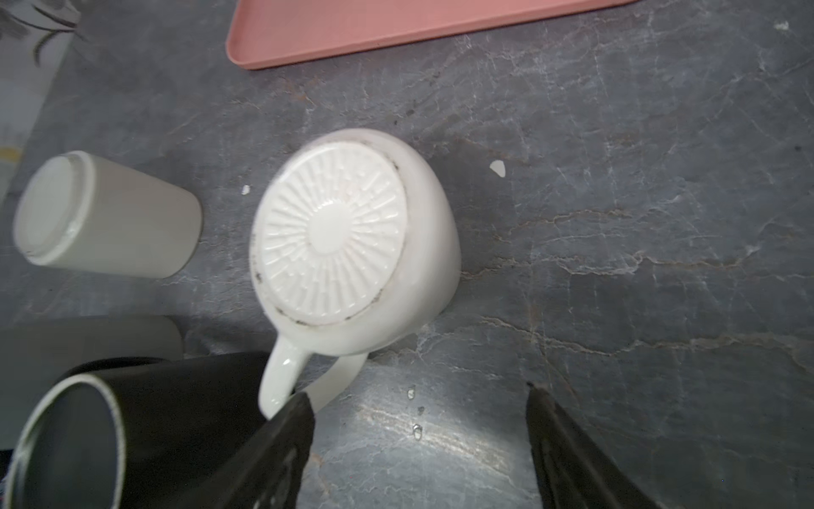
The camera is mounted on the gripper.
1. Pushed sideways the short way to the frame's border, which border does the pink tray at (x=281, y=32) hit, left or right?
left
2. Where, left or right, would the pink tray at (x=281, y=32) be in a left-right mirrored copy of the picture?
right
